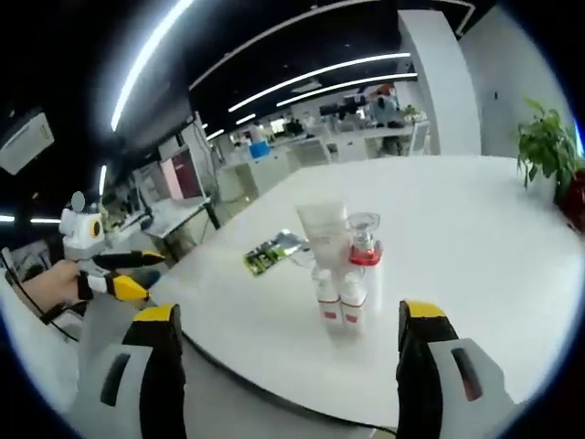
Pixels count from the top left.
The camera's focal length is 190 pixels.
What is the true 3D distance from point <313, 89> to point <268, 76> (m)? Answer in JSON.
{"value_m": 1.24}
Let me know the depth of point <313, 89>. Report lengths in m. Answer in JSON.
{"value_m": 4.11}
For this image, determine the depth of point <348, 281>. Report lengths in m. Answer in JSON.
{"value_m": 0.20}
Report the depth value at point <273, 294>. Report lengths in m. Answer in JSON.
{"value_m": 0.37}
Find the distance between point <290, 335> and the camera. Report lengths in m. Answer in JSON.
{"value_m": 0.27}
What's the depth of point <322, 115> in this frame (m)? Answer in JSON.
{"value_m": 4.60}
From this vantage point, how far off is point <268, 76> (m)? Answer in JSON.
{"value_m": 3.57}
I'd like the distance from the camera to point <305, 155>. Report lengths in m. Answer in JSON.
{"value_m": 2.16}
